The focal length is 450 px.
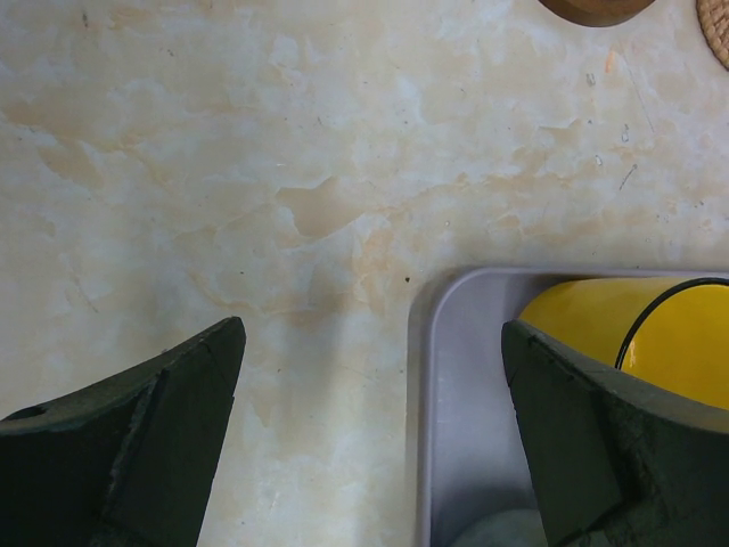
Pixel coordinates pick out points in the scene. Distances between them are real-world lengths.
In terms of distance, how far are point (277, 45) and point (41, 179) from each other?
0.411 ft

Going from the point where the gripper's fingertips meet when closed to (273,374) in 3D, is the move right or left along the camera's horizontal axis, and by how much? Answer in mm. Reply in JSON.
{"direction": "left", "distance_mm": 48}

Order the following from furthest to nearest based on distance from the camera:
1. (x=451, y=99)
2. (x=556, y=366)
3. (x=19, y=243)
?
(x=451, y=99)
(x=19, y=243)
(x=556, y=366)

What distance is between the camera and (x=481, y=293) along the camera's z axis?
23.8 centimetres

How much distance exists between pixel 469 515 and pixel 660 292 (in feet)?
0.50

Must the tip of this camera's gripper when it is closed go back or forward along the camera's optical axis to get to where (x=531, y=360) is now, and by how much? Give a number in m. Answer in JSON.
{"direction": "back", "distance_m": 0.028}

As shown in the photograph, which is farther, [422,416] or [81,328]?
[422,416]

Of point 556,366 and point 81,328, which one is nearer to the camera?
point 556,366

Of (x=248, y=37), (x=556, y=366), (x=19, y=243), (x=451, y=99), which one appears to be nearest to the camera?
(x=556, y=366)

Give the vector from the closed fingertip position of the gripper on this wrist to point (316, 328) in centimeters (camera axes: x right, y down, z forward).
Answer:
(-2.8, 0.8, 7.3)

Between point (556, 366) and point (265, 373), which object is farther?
point (265, 373)

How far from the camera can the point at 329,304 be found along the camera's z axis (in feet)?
0.73

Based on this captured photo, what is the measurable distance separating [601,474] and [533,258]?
0.18 m

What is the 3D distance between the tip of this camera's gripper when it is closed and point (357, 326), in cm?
7.8

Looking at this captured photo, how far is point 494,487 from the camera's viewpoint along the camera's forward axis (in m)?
0.24

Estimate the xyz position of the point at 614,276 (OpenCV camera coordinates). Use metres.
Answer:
(0.143, 0.001, 0.259)

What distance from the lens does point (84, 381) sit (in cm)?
20.0

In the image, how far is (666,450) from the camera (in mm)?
65

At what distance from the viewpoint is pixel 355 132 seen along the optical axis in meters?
0.23

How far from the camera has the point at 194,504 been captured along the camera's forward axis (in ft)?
0.36

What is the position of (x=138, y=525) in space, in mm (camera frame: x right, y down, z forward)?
(-45, 49, 85)

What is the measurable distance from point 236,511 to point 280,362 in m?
0.07

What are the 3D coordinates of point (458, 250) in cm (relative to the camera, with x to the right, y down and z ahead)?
(4.7, -1.3, 23.9)

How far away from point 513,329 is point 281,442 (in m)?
0.14

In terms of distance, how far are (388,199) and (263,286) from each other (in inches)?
3.04

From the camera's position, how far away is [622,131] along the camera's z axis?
261 mm

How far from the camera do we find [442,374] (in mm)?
233
